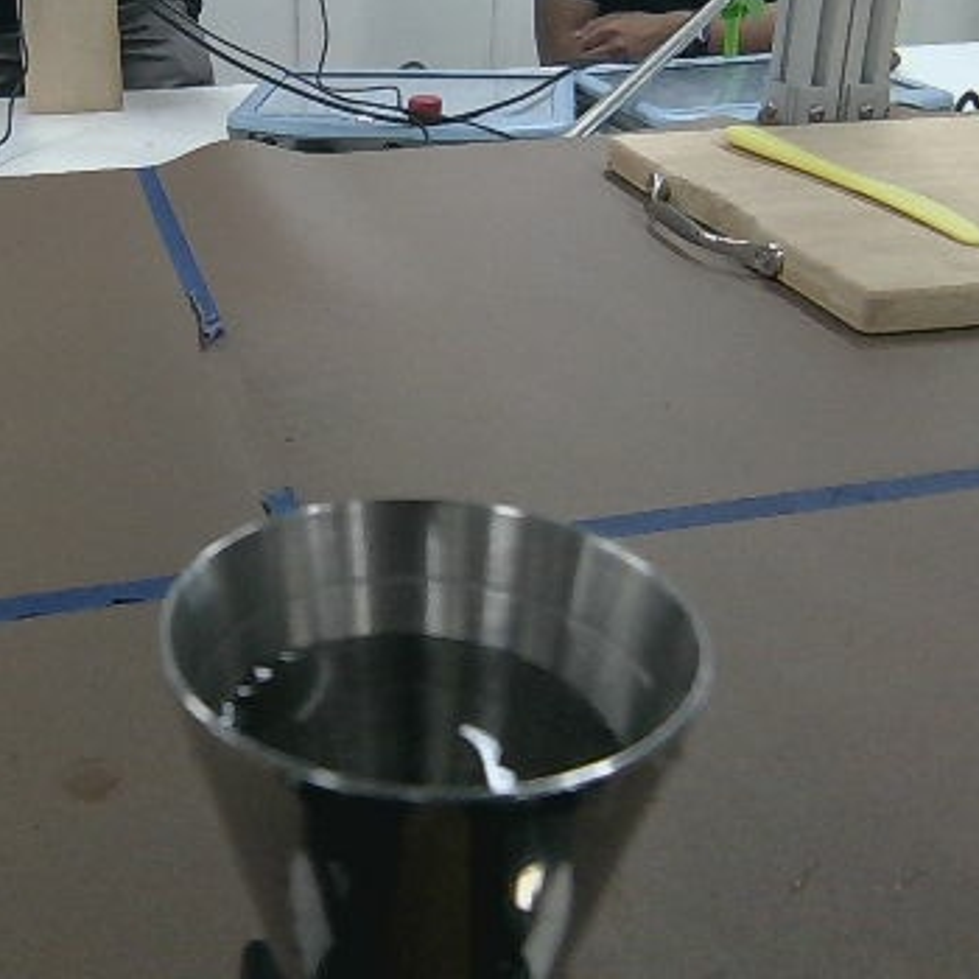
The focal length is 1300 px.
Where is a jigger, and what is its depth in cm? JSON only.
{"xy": [440, 697], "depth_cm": 16.2}
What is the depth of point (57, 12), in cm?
124.2
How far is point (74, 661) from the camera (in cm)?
30.4
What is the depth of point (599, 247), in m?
0.571
